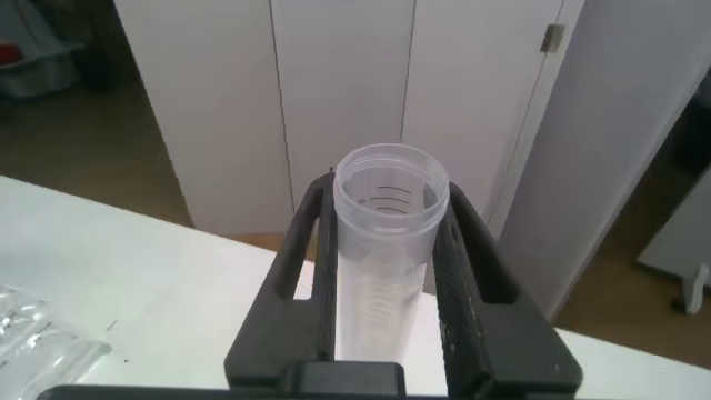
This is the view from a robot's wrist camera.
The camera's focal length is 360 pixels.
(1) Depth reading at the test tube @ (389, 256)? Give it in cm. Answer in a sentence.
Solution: It's roughly 11 cm from the lens.
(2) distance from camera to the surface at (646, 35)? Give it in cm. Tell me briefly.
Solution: 67 cm from the camera.
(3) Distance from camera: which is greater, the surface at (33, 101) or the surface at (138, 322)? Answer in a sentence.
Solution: The surface at (33, 101) is the more distant one.
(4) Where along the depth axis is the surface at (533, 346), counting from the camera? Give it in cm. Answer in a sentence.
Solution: The depth is 7 cm.
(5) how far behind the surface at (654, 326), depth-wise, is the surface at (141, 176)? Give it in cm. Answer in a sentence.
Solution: My estimate is 75 cm.
